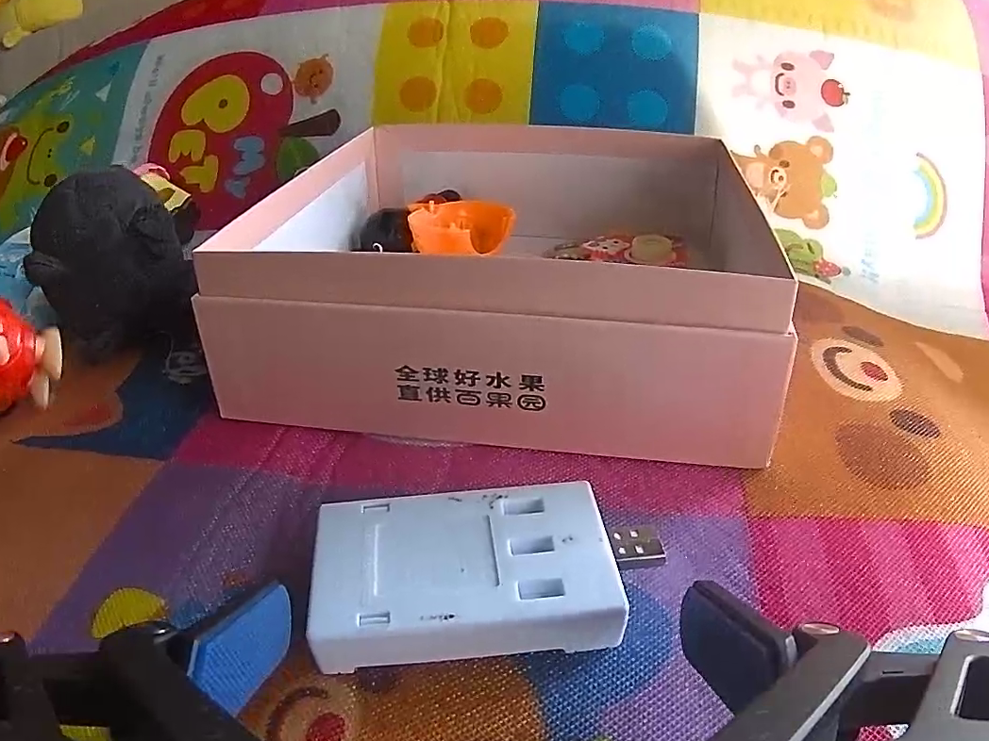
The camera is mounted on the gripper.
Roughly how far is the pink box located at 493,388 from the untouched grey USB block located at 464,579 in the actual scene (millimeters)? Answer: 75 mm.
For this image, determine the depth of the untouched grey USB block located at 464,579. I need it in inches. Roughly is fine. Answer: 7 in.
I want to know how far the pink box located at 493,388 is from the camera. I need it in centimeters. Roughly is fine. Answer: 22 cm.
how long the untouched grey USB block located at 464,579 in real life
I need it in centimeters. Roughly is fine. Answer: 8 cm.
